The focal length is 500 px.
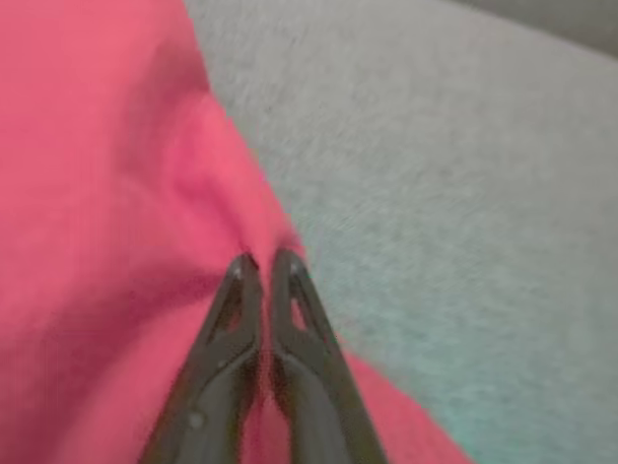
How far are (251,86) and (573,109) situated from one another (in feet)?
0.38

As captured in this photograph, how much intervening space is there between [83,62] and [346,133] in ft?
0.25

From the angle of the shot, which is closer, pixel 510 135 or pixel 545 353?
pixel 545 353

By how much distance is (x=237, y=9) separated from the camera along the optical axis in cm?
16.5

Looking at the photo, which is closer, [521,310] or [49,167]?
[49,167]

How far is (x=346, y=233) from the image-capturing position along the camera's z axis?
136 mm

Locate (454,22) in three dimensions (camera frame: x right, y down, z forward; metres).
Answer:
(0.054, -0.078, 0.192)

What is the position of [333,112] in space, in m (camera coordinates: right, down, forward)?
(0.007, -0.036, 0.154)

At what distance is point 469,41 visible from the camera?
188 mm

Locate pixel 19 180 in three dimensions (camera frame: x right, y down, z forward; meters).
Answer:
(-0.063, -0.011, 0.104)

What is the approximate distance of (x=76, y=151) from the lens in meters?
0.11

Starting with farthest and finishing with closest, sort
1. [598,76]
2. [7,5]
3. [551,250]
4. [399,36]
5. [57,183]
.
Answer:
[598,76]
[399,36]
[551,250]
[7,5]
[57,183]

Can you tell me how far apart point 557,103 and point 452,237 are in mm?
77

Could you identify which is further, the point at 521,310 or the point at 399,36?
the point at 399,36

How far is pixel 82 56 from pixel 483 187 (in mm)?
118

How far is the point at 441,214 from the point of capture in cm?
14.7

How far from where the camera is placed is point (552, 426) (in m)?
0.13

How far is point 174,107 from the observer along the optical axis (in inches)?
4.81

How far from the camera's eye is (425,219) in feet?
0.47

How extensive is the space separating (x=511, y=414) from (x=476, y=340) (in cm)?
1.9

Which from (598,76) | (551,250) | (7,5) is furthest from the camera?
(598,76)

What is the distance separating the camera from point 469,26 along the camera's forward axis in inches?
7.60

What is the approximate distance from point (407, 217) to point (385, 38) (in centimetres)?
7.2
